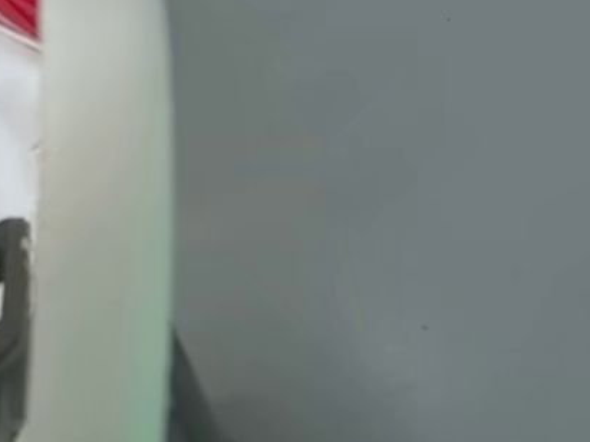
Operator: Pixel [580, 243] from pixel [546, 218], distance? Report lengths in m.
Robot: Roughly 0.013m.
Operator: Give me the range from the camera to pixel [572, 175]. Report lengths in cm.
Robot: Roughly 24.5cm.
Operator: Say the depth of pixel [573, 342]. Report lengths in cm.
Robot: Roughly 25.7cm.
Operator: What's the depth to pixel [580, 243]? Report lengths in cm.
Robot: Roughly 25.0cm.
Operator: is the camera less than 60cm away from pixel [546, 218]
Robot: Yes.
